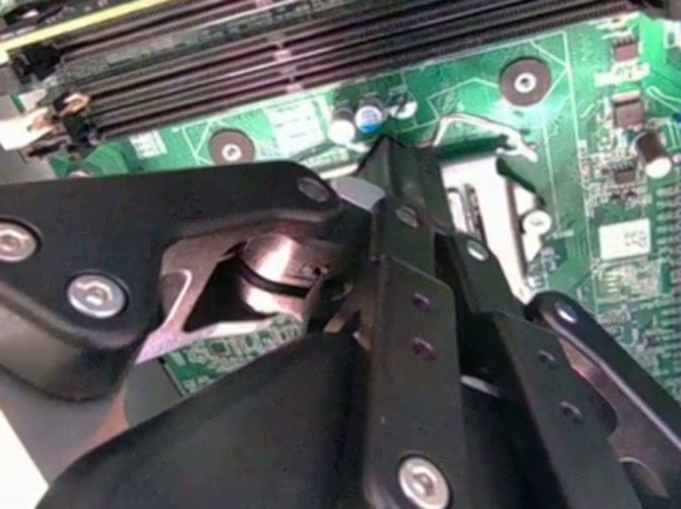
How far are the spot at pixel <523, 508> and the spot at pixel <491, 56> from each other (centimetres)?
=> 10.5 cm
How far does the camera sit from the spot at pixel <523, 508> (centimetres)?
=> 7.7 cm
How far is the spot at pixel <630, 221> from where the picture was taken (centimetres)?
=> 16.9 cm
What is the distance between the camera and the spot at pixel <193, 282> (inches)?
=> 3.9 in
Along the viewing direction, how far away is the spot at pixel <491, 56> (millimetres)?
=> 146 mm
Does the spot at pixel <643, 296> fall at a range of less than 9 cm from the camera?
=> no
